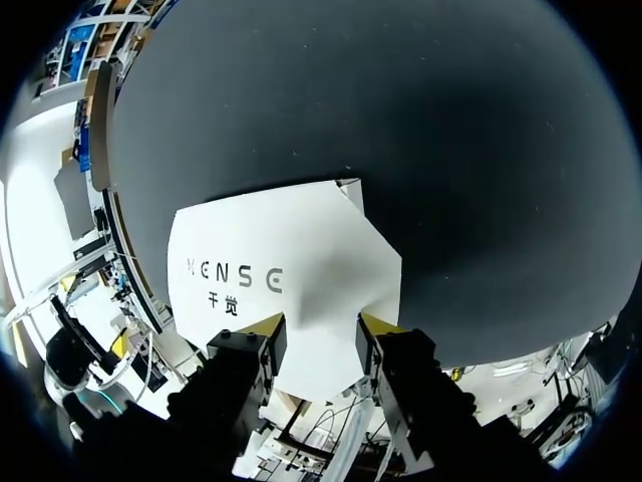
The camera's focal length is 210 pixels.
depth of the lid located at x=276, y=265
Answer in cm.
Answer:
14.7
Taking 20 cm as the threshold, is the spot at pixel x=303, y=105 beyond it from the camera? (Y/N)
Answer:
N.
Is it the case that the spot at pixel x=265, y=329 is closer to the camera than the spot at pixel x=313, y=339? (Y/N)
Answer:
Y.
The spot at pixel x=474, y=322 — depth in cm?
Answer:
14.6
